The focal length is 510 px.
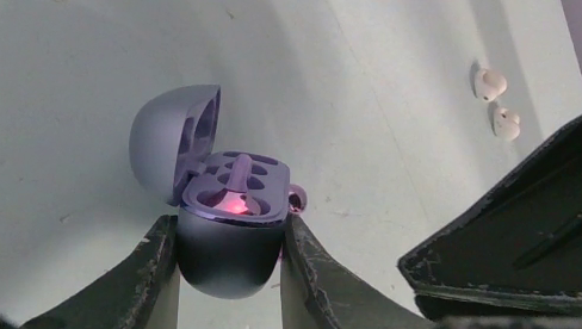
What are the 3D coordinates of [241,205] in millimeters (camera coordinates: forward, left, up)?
(124, 12, -10)

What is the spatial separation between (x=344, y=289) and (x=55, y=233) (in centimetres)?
8.7

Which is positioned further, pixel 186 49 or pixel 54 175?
pixel 186 49

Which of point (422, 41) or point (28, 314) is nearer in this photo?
point (28, 314)

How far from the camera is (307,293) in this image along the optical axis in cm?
9.9

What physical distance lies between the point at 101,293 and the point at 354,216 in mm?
171

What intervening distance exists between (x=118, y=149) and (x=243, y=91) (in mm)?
62

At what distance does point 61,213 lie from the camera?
13.9cm

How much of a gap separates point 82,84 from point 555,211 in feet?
0.487

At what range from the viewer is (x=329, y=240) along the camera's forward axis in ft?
0.752

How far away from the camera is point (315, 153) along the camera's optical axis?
0.755ft

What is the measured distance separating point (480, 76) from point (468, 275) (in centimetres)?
24.7

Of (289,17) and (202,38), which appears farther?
(289,17)

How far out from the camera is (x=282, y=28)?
0.225 metres

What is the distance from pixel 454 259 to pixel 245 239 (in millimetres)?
80

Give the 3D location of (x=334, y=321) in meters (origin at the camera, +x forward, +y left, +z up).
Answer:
(0.077, -0.006, -0.023)

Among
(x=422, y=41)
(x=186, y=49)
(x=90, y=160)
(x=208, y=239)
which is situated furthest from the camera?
(x=422, y=41)

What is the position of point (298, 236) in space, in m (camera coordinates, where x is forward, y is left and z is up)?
(0.126, -0.002, -0.018)

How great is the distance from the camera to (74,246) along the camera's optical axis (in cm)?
14.0

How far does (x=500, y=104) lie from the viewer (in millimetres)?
410

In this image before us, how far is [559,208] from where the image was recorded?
0.537 feet

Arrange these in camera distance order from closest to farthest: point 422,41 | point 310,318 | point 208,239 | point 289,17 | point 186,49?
point 310,318, point 208,239, point 186,49, point 289,17, point 422,41

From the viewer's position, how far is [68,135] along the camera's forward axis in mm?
144
